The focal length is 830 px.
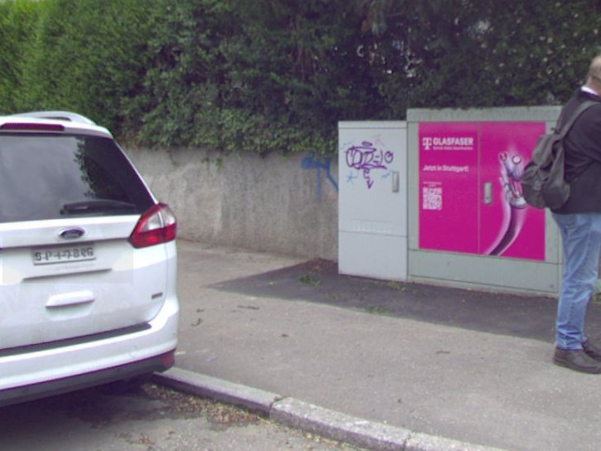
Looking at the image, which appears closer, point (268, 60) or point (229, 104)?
point (268, 60)

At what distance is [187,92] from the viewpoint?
33.6 ft

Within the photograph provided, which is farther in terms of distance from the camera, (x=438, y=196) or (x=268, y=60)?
(x=268, y=60)

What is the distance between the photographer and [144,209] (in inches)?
178

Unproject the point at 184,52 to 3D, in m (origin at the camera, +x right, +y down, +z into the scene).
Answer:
(-1.40, -2.02, 9.81)

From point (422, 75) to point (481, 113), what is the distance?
1.10m

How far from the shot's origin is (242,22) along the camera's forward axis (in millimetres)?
9286

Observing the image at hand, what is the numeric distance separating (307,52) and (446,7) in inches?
80.9

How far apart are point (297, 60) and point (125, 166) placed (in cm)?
417

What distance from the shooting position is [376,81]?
26.7ft

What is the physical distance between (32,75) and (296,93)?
5.31 metres

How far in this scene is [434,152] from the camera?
7.12m

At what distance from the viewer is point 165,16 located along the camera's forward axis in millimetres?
9881

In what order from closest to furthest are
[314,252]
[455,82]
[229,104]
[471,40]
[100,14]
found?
[471,40] < [455,82] < [314,252] < [229,104] < [100,14]

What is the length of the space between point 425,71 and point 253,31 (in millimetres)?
1887

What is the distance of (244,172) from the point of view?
9415 millimetres

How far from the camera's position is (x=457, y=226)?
704 cm

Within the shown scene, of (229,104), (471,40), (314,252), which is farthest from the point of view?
(229,104)

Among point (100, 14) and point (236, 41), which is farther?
point (100, 14)

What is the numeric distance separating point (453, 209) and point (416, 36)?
1.74 metres

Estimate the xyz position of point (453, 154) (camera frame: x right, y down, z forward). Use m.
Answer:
(1.30, -0.59, 7.02)

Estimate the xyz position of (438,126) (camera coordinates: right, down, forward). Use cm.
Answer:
(119, -83, 707)

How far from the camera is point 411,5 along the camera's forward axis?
24.1ft
